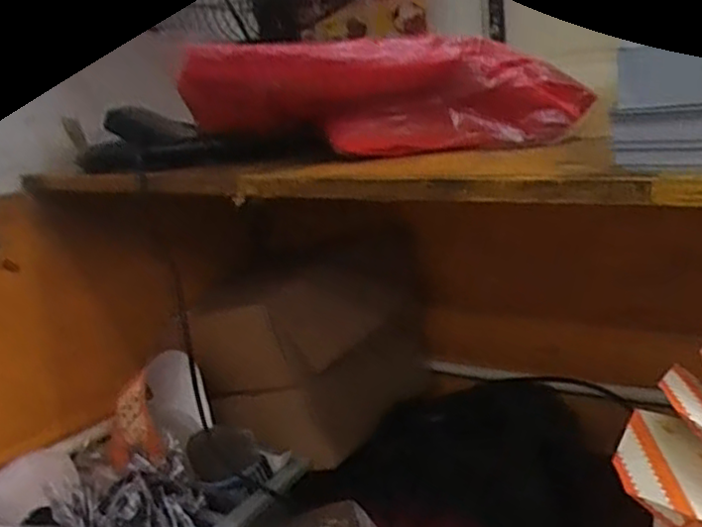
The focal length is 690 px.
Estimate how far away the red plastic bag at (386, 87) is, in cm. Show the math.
Edges: (187, 108), (591, 89)
Real size ≈ 36.0 cm
Size in pixels = sqrt((591 - 187)^2 + (108 - 89)^2) = 404 px
Depth = focal length * real size / size in pixels = 690 * 36.0 / 404 = 61.5 cm
